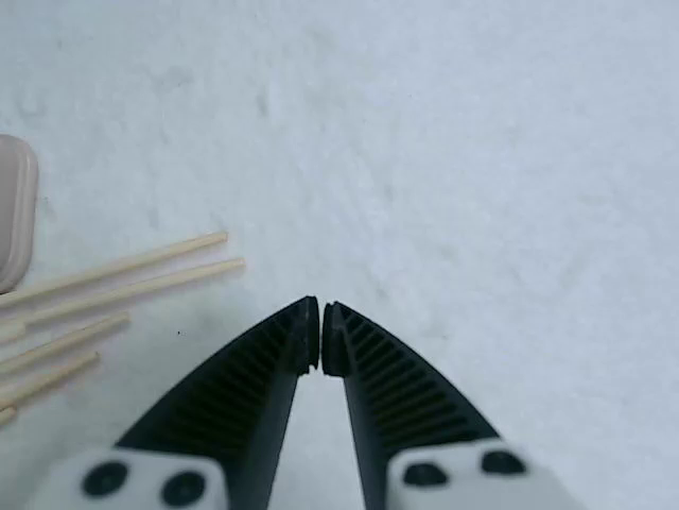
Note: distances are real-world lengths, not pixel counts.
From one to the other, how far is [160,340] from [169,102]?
0.339 ft

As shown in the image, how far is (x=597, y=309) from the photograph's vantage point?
0.189m

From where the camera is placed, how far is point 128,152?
0.210 m

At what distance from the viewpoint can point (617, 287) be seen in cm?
19.1

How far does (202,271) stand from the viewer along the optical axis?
19.9cm

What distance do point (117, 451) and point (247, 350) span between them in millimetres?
38

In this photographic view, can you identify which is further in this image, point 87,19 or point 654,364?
point 87,19

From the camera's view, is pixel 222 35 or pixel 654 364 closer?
pixel 654 364

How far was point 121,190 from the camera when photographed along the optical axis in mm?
207

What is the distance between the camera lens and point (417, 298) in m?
0.193

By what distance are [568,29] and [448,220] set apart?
101 millimetres

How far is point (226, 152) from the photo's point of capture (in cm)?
20.8

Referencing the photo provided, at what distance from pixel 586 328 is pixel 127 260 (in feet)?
0.608

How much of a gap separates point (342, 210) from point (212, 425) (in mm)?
126

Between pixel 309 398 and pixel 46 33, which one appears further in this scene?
pixel 46 33

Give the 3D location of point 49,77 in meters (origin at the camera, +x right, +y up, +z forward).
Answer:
(-0.129, 0.077, 0.219)

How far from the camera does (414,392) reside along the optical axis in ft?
0.323

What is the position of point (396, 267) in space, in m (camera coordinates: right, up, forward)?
(0.025, -0.008, 0.196)

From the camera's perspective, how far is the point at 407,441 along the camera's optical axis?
3.34 inches

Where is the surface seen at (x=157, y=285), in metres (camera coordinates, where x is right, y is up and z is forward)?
(-0.073, -0.016, 0.199)
